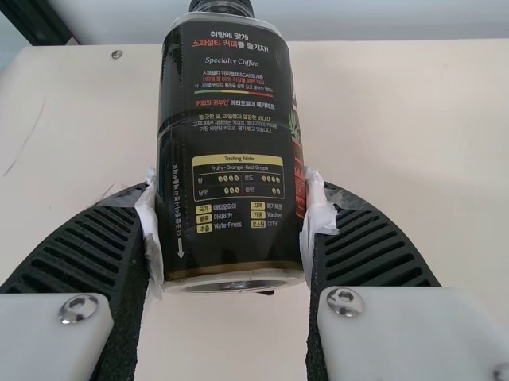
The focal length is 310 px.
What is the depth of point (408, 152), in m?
0.23
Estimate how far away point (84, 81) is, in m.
0.35
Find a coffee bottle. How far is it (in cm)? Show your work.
Pixel: (230, 143)
Edges: (157, 146), (301, 146)
Apparent size = 301 − 157 = 144 px
Actual size ≈ 5.0 cm
Distance = focal length × actual size / apparent size = 310 × 5.0 / 144 = 10.8 cm
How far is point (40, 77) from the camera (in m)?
0.37
